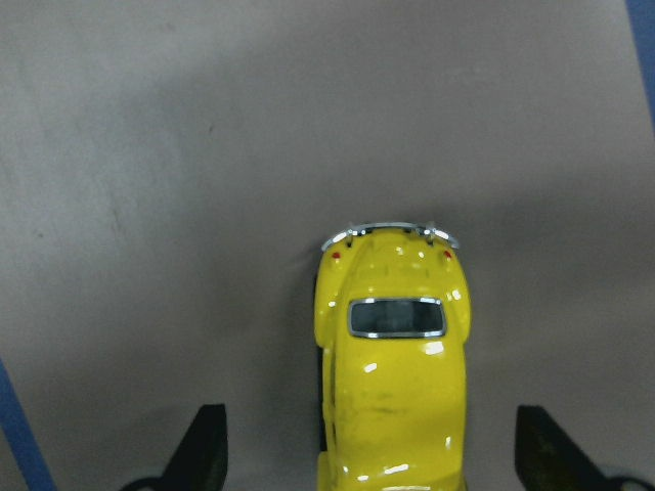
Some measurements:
The surface at (264, 186) is at a depth of 15.5 centimetres.
The surface at (168, 75) is at a depth of 15.0 centimetres.
The surface at (580, 33) is at a depth of 14.6 centimetres.
